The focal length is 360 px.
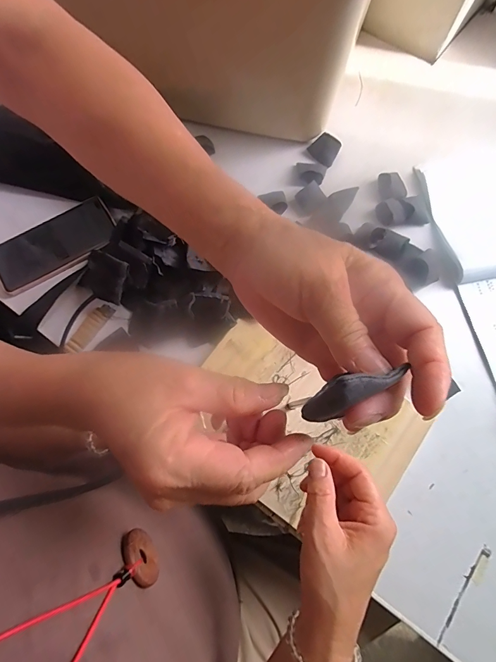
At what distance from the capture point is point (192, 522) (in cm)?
39.3

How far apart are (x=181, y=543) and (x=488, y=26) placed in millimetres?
919

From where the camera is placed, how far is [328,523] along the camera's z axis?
0.27m

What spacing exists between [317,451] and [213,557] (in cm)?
20.8

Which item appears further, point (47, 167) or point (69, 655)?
point (47, 167)

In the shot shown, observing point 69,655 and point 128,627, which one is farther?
point 128,627

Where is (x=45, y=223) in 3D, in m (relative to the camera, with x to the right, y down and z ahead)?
(-0.282, -0.150, 0.499)

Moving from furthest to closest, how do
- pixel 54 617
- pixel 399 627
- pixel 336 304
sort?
pixel 399 627 > pixel 54 617 > pixel 336 304

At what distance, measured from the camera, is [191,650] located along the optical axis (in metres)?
0.24

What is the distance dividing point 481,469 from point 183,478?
0.40 metres

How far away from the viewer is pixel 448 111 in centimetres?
57.5

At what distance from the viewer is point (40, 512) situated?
0.21 meters

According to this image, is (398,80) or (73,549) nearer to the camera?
(73,549)

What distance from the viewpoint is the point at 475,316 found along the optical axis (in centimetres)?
46.1

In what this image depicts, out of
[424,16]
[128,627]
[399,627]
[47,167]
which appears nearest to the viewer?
[128,627]

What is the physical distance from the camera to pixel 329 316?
16.8 cm

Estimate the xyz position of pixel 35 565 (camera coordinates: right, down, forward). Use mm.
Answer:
(-117, 129, 197)

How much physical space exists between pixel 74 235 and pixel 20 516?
40.9 cm

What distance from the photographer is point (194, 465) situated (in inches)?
5.98

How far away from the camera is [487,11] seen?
62.7 centimetres

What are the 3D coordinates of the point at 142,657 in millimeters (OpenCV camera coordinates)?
(-60, 186, 204)

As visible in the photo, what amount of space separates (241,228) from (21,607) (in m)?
0.23

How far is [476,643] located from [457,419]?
220 mm
